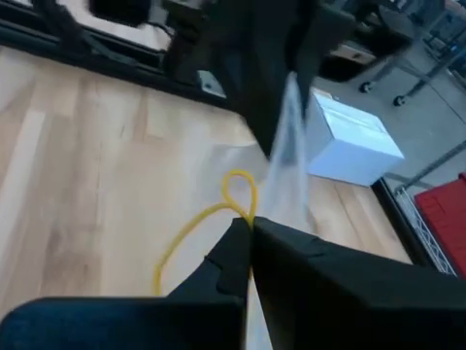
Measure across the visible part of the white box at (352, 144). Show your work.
True size ≈ 12.1 cm
Edges: (345, 181), (360, 111)
Apparent size = √((360 - 345)² + (181 - 111)²) = 72 px
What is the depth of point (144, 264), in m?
0.28
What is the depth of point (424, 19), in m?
2.84
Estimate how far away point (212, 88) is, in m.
0.48
